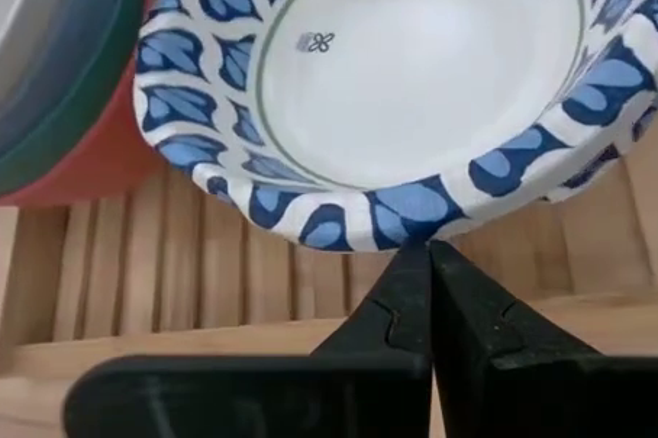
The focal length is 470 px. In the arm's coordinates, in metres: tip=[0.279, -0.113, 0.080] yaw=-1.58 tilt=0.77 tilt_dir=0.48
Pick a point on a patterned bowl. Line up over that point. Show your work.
Patterned bowl: at (422, 63)
Going straight down, the gripper lands at: (501, 285)
Gap right in the image ≈ -0.014 m
Gap up in the image ≈ 0.074 m
Image right, in the arm's axes = (cos(yaw), sin(yaw)) = (cos(-1.58), sin(-1.58)) = (-0.009, -1.000)
Image up, in the arm's axes = (-sin(yaw), cos(yaw)) = (1.000, -0.009)
Move = gap right × image right + gap up × image up = -0.014 × (-0.009, -1.000) + 0.074 × (1.000, -0.009) = (0.074, 0.013) m
Goal = tip + move = (0.279, -0.113) + (0.074, 0.013) = (0.353, -0.100) m
Distance to move = √(0.074² + 0.013²) = 0.075 m
Already lined up (within 0.02 m)? 0.075 ≥ 0.02, so no
